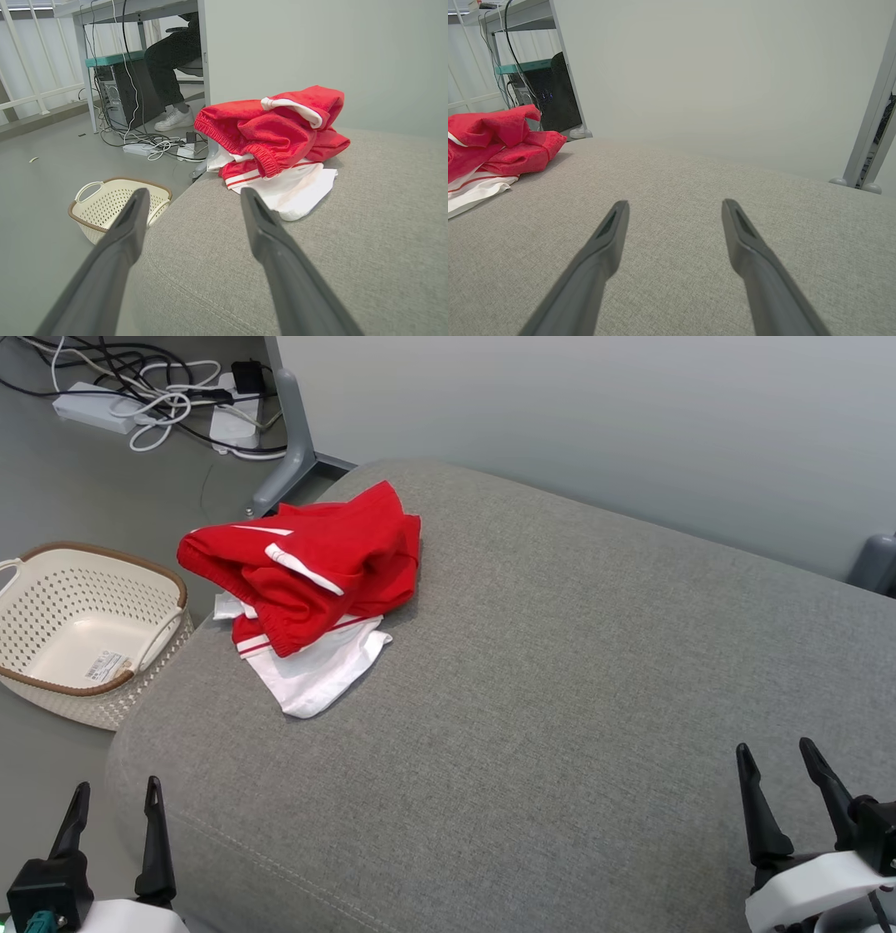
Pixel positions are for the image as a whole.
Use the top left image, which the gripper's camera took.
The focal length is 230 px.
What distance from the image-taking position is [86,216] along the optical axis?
692 millimetres

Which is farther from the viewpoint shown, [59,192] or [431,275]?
[59,192]

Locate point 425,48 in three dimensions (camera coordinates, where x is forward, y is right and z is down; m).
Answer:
(0.614, 0.507, -0.303)

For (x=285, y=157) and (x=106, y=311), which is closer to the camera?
(x=106, y=311)

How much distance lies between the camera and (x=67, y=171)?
3.841ft

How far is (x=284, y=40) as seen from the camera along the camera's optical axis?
0.743 metres

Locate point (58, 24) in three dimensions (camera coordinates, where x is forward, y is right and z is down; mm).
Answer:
(1759, -1354, -1185)

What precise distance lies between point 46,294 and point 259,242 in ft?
2.515

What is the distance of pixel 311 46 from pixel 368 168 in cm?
52.4

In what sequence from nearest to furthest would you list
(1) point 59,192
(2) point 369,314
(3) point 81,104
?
1. (2) point 369,314
2. (1) point 59,192
3. (3) point 81,104

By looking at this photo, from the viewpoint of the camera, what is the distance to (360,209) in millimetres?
276

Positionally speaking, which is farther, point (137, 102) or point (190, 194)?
point (137, 102)

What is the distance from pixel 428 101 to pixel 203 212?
719 mm

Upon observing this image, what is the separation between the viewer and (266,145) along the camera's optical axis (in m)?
0.307

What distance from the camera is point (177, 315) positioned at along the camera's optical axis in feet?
0.703

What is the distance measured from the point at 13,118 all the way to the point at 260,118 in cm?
230.5

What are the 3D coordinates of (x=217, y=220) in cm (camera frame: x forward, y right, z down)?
(29.0, -0.9, 6.8)

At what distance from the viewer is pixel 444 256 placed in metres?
0.218

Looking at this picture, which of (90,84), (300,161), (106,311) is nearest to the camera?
(106,311)

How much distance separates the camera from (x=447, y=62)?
0.606 metres

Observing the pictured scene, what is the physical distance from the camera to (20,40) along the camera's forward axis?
160.0cm

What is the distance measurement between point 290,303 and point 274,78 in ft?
2.745

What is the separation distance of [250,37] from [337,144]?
0.605 meters
